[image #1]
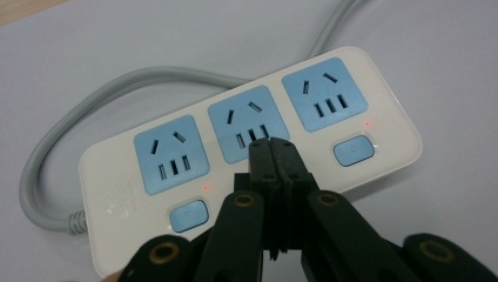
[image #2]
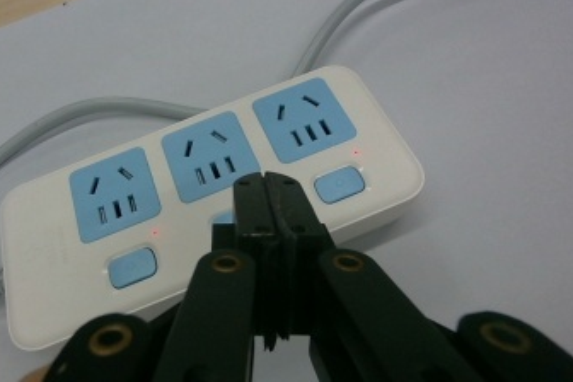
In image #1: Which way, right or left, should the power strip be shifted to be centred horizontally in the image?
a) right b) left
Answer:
a) right
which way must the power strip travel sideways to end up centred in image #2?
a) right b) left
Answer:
a) right
